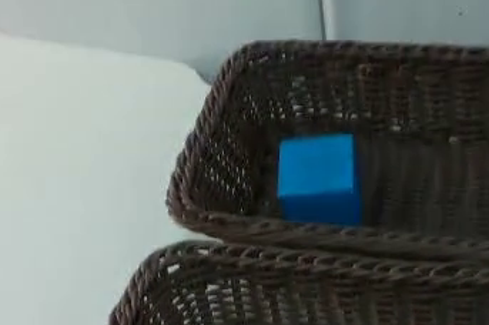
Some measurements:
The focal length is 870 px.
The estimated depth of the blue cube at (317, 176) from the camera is 55.6 cm.
